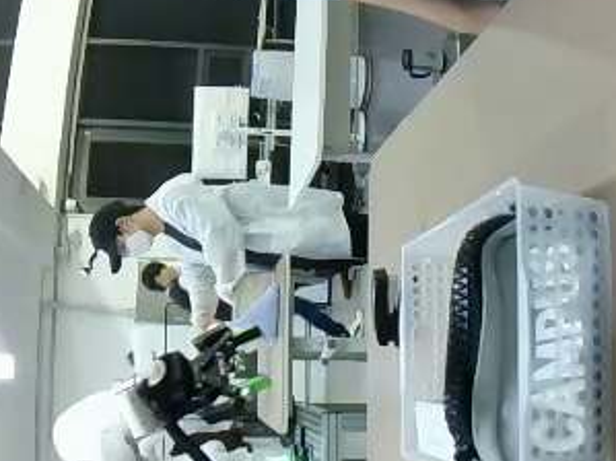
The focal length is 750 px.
Question: Compare the depth of the basket at pixel (511, 233) and the surface at (505, 89). Which is farther?
Answer: The surface at (505, 89)

Question: Tell me the distance between the camera and the surface at (270, 13). Measure in m. Round it.
Answer: About 6.0 m

Question: So how far is the basket at pixel (511, 233) from the surface at (62, 56) (m)? Round it.
Answer: About 5.9 m

Question: Which is nearer in depth, the surface at (246, 243) or the surface at (52, 173)?
Answer: The surface at (246, 243)

Question: Looking at this photo, what's the depth of the surface at (87, 285) (m)? Round it.
Answer: About 5.8 m

